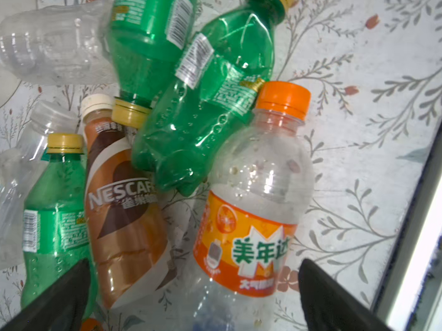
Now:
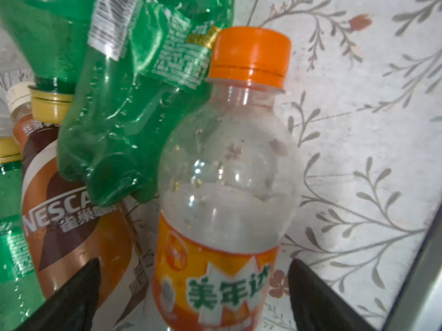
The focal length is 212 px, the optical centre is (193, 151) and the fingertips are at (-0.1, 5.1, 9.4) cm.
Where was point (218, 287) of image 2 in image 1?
[256, 246]
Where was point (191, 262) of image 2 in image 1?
[238, 225]
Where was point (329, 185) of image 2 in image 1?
[328, 198]
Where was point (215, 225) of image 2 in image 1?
[256, 202]
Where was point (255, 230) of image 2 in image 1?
[284, 208]
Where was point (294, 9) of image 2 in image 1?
[309, 75]
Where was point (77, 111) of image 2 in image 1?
[157, 118]
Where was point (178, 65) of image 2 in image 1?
[233, 98]
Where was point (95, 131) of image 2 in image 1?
[168, 134]
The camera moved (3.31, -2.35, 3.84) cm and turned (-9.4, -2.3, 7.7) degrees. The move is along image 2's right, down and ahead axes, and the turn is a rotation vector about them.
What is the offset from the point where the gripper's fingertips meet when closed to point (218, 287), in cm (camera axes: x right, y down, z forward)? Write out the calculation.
In image 1: (256, 246)
Lens distortion: small
With the camera's turn undone = (256, 246) rotated by (9.4, 2.3, -7.7) degrees = (271, 199)
Shift in y = 199 − 287 = -88 px
Pixels from centre = 199 − 151 = 48 px
Depth = (focal length × move down − pixels from centre × move ahead) / shift = (212 × (-2.35) − 48 × 3.84) / (-88) = (-498.2 − 184.32) / (-88) = -682.52 / (-88) = 7.8 cm
Right of the camera ≈ 0.9 cm
Down from the camera ≈ 4.7 cm
From the fingertips = (right, down, depth) − fingertips = (0.9, 4.7, 7.8) − (-0.1, 5.1, 9.4) = (1.0, -0.4, -1.6) cm
Between the fingers? maybe
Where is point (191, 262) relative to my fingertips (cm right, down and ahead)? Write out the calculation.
In image 1: (238, 225)
Lens distortion: small
With the camera's turn undone = (238, 225) rotated by (9.4, 2.3, -7.7) degrees = (252, 181)
Shift in y = 181 − 262 = -81 px
Pixels from centre = 181 − 151 = 30 px
Depth = (focal length × move down − pixels from centre × move ahead) / shift = (212 × (-2.35) − 30 × 3.84) / (-81) = (-498.2 − 115.2) / (-81) = -613.4 / (-81) = 7.6 cm
Right of the camera ≈ -0.1 cm
Down from the camera ≈ 3.7 cm
From the fingertips = (right, down, depth) − fingertips = (-0.1, 3.7, 7.6) − (-0.1, 5.1, 9.4) = (0.0, -1.4, -1.8) cm
Between the fingers? no
